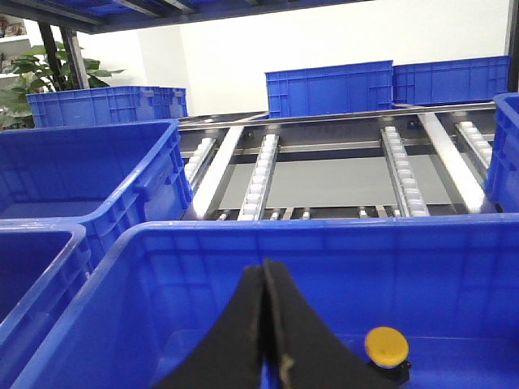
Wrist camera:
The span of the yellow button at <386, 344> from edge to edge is 4cm.
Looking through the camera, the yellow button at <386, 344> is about 36cm away.
